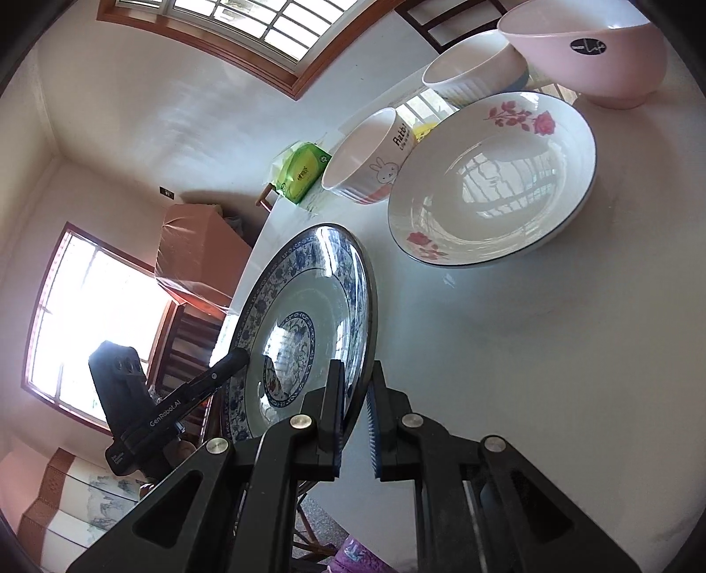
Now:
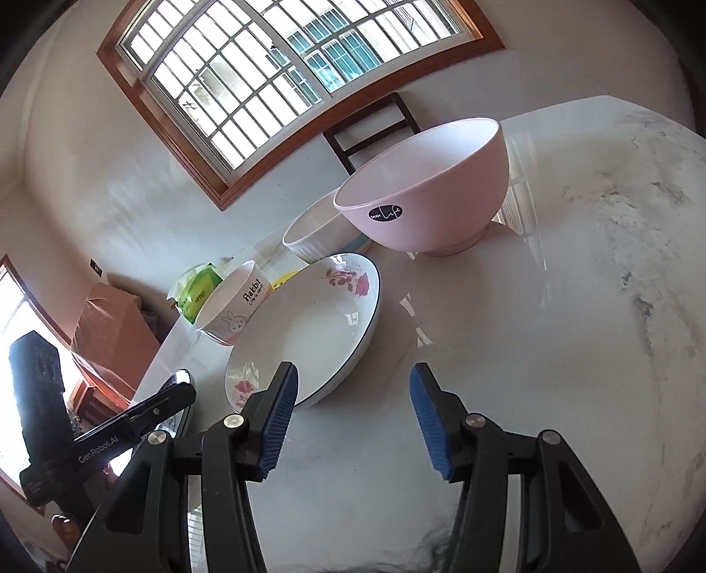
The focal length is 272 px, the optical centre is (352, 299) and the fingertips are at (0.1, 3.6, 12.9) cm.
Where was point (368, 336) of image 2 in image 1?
[595, 176]
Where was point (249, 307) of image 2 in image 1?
[400, 153]
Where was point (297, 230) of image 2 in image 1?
[434, 75]
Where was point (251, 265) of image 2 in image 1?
[389, 111]
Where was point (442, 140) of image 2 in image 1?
out of view
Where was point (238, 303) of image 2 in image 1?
[387, 149]
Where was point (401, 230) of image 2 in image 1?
[594, 70]
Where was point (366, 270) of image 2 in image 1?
[548, 108]
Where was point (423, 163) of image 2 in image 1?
out of view
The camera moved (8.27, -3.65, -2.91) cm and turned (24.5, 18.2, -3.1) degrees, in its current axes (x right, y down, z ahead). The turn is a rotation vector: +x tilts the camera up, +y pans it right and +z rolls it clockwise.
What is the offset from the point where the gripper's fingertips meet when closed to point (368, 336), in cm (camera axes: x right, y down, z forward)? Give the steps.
Match in image 1: (595, 176)
Lens distortion: too large to triangulate
Estimated depth ≈ 16.4 cm
Right of the camera = (x - centre x) · depth / focal length = (368 - 352) · 16.4 / 272 = 1.0 cm
Down from the camera = (y - centre y) · depth / focal length = (336 - 299) · 16.4 / 272 = 2.2 cm
From the fingertips = (right, down, depth) - fingertips = (1.0, 2.2, 16.4) - (0.1, 3.6, 12.9) = (0.9, -1.4, 3.5) cm
Would closing now pinch that exact spot? no
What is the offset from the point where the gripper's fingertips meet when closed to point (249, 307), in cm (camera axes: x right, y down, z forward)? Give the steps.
Match in image 1: (400, 153)
Lens distortion: too large to triangulate
Estimated depth ≈ 27.9 cm
Right of the camera ≈ -11.1 cm
Down from the camera ≈ 0.9 cm
From the fingertips = (right, down, depth) - fingertips = (-11.1, 0.9, 27.9) - (0.1, 3.6, 12.9) = (-11.2, -2.7, 15.0) cm
Would closing now pinch that exact spot? no
